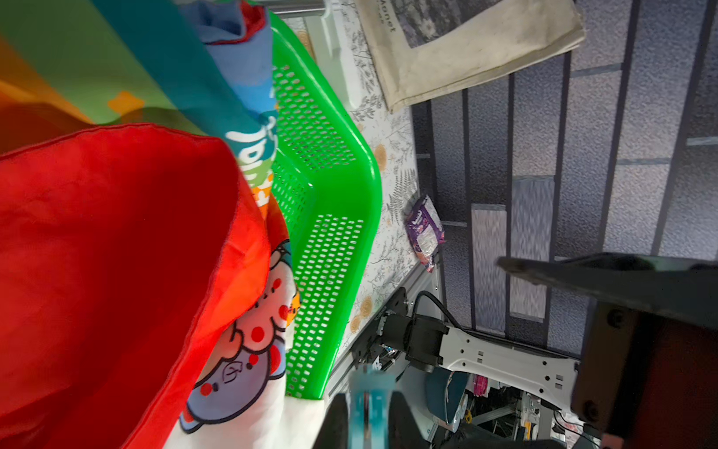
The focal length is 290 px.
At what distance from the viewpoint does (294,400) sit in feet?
0.978

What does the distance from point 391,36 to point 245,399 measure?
0.489 m

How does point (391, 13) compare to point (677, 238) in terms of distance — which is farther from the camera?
point (677, 238)

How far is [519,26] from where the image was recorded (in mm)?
418

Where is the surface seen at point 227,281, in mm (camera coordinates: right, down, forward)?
(-70, 29, 159)

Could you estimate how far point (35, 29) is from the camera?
126mm

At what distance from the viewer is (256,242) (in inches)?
7.74

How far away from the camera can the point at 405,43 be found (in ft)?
1.526

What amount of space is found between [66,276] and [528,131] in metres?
0.695

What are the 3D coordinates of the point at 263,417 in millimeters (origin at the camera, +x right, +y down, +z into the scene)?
(-77, 147, 236)

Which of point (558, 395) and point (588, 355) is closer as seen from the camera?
point (588, 355)

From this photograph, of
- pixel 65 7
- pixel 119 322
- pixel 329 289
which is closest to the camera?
pixel 65 7

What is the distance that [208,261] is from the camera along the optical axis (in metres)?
0.148

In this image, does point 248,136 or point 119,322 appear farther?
point 248,136

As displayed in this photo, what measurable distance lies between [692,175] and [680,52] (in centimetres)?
18.7

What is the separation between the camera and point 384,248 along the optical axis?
599mm

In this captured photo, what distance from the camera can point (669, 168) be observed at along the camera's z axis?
0.502 m

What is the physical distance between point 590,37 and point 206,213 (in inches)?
25.61

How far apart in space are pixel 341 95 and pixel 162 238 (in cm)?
31.3

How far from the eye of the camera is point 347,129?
33.2 cm

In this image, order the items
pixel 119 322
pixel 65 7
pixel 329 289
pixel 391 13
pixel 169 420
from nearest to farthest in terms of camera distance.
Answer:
pixel 65 7, pixel 119 322, pixel 169 420, pixel 329 289, pixel 391 13

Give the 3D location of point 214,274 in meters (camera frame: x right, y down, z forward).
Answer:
(-0.070, 0.023, 0.144)

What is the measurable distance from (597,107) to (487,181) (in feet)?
0.748
